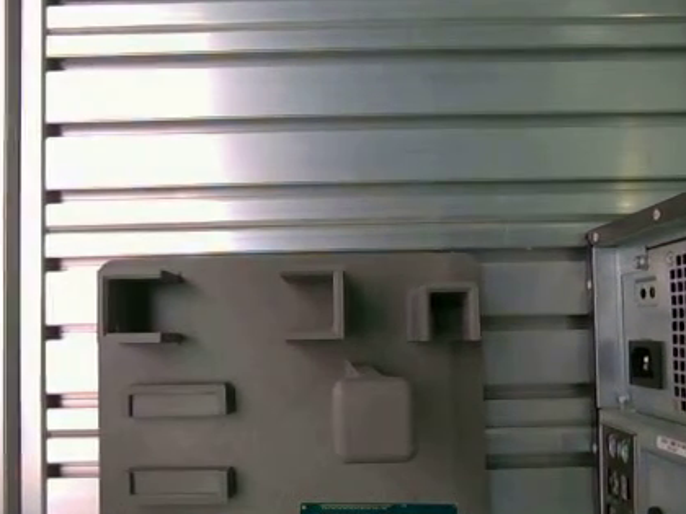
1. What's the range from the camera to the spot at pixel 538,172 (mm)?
385 millimetres
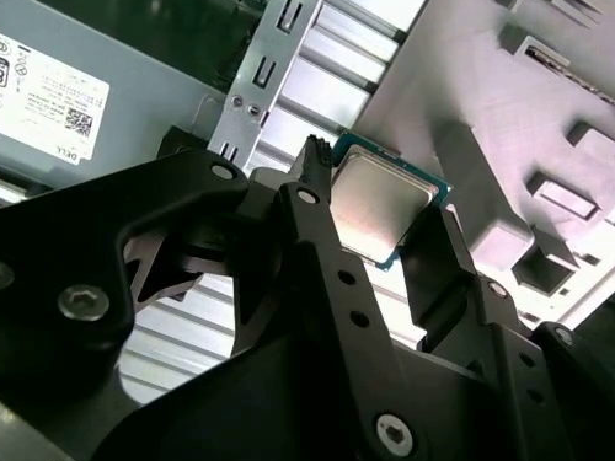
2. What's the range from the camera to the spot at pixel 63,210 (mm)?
84 millimetres
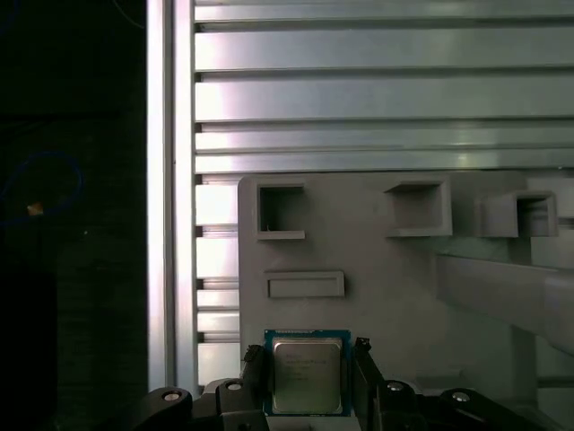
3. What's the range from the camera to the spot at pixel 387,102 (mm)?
274 millimetres
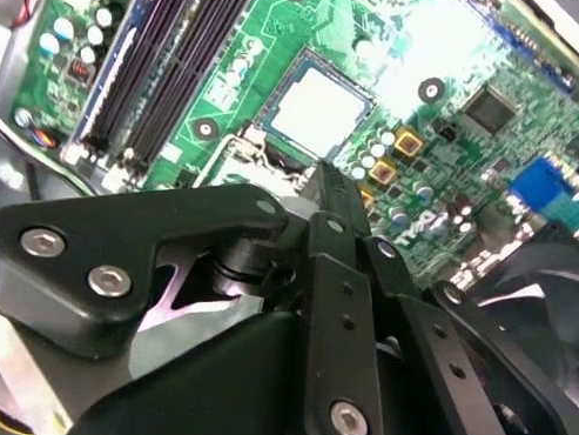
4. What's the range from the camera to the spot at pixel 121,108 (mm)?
211 millimetres
